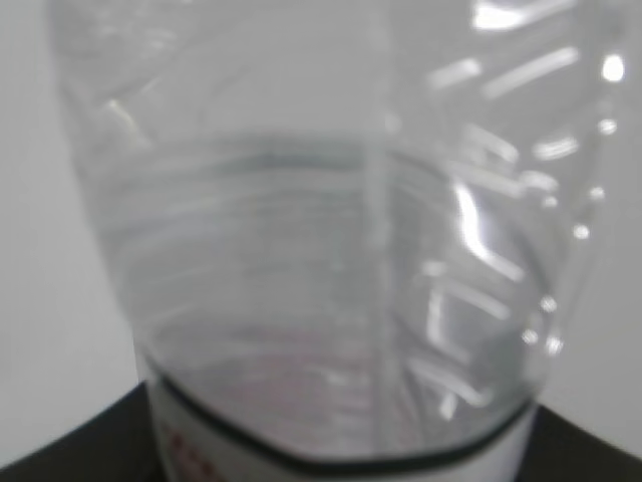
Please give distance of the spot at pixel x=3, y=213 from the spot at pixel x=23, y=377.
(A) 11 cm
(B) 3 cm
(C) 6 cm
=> (A) 11 cm
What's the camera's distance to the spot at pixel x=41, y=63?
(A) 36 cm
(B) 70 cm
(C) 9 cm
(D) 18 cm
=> (A) 36 cm
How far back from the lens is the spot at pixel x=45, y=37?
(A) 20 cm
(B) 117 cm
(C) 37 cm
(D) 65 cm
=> (C) 37 cm
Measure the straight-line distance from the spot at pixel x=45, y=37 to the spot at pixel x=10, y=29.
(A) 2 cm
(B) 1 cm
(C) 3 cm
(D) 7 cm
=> (C) 3 cm
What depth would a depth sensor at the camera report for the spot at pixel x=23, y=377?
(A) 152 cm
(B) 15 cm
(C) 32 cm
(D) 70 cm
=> (C) 32 cm
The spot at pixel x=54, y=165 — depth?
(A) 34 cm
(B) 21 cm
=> (A) 34 cm
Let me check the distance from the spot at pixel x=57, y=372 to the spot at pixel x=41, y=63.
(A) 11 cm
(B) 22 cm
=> (B) 22 cm
